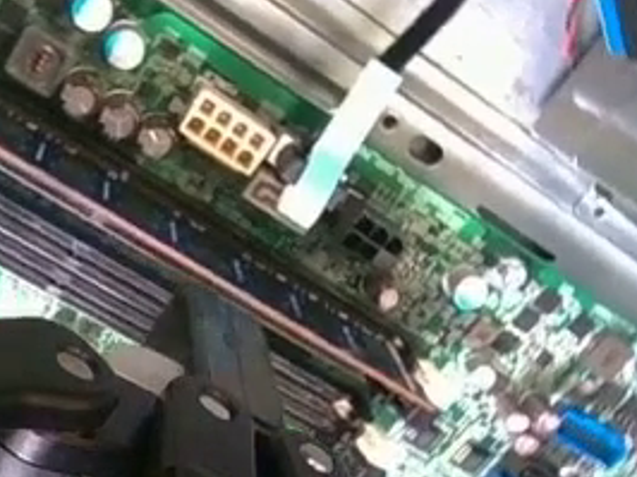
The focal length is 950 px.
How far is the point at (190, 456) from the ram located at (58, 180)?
From the point at (190, 456) to the ram located at (58, 180) it is 0.089 m.

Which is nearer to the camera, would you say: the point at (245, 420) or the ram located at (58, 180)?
Between the point at (245, 420) and the ram located at (58, 180), the one closer to the camera is the point at (245, 420).

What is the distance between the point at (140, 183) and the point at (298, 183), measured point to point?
As the crow flies, the point at (140, 183) to the point at (298, 183) is 0.034 m.

